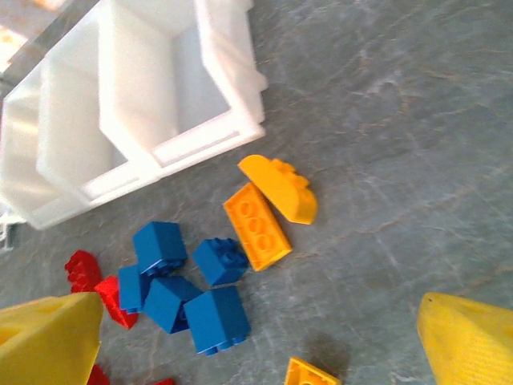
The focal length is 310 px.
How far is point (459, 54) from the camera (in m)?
0.196
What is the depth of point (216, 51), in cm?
21.0
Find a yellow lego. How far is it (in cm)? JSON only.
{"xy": [266, 245], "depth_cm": 24.3}
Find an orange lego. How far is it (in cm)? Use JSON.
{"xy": [275, 176], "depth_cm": 22.1}
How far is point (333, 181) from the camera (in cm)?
22.9
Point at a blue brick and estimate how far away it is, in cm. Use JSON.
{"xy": [216, 316], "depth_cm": 23.1}
